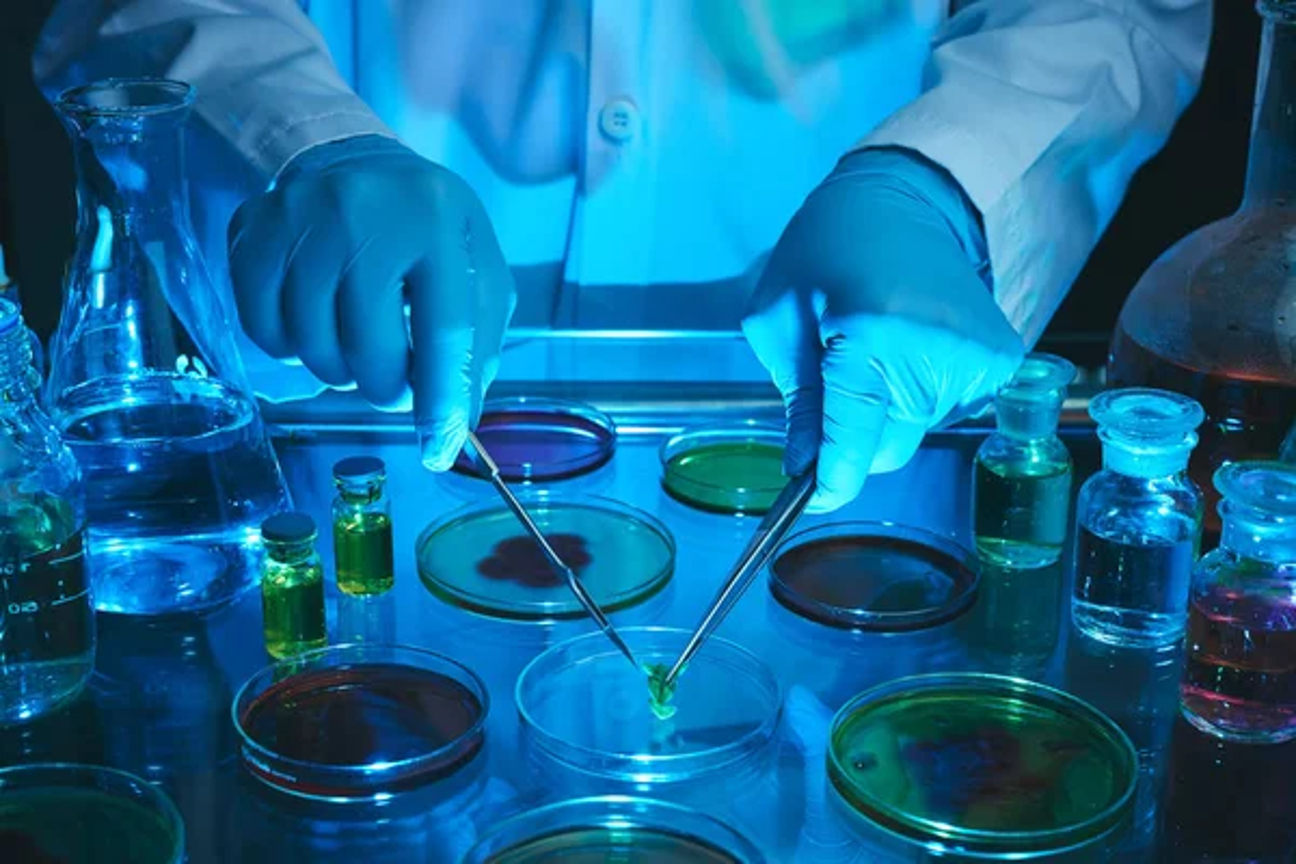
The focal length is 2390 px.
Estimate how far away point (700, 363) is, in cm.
103.4
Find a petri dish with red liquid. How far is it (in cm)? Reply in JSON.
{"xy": [523, 573], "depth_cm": 86.0}
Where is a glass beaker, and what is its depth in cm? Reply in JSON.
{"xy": [154, 368], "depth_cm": 84.5}
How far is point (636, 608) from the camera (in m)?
0.841
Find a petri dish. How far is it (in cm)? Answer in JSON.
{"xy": [983, 765], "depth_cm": 74.5}
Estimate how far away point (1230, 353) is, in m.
0.867
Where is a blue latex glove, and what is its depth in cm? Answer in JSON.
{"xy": [878, 318], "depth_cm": 83.9}
